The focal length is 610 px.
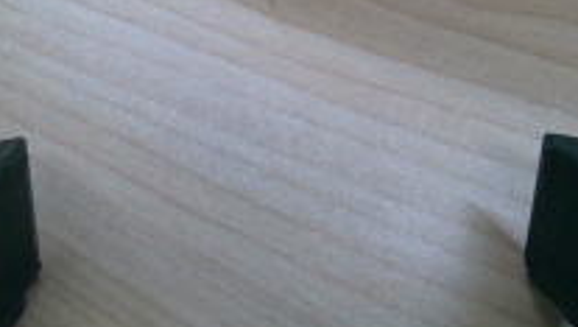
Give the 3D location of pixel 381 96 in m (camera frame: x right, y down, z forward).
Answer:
(0.017, -0.013, 0.117)

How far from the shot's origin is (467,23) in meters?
0.13

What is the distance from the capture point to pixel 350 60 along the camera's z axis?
0.12m

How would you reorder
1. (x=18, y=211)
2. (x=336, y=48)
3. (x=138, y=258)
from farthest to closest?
(x=336, y=48), (x=138, y=258), (x=18, y=211)

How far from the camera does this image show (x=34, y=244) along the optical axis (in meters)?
0.09

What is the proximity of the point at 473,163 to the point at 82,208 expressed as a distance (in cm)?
7.0

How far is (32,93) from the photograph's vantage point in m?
0.11

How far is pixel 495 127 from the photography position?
0.12 m

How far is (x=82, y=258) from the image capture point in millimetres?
99

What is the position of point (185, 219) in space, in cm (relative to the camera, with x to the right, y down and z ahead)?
(-1.8, 0.9, 10.3)

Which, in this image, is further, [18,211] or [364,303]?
[364,303]

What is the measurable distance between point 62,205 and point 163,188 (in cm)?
1.8

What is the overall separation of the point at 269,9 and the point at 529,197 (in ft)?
0.20

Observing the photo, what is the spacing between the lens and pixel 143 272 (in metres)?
0.10

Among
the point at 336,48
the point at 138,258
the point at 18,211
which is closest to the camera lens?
the point at 18,211

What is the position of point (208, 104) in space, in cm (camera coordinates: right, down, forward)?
(-1.5, -1.1, 11.3)

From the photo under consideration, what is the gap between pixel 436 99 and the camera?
11.8 cm

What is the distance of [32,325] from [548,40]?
11.0cm

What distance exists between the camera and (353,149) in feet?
0.37

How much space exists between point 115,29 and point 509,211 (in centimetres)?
8.1

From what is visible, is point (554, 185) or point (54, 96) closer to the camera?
point (554, 185)

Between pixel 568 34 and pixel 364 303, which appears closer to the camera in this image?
pixel 364 303
